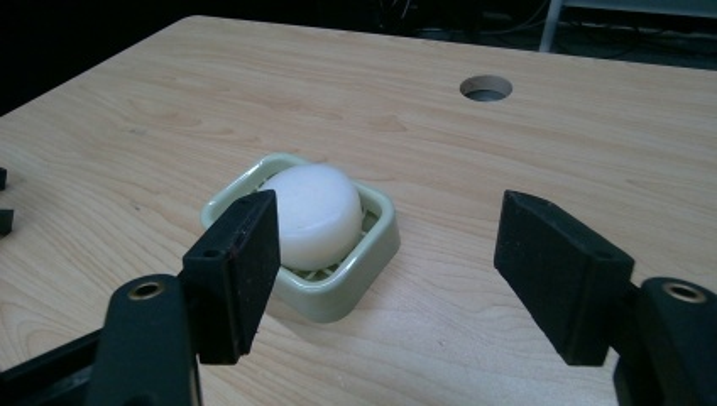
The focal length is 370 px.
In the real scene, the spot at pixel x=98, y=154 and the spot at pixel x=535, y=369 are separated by 43cm, point to point.
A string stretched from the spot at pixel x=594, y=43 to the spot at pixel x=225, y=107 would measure 184cm.
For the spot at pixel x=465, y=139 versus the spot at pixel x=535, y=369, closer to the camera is the spot at pixel x=535, y=369.
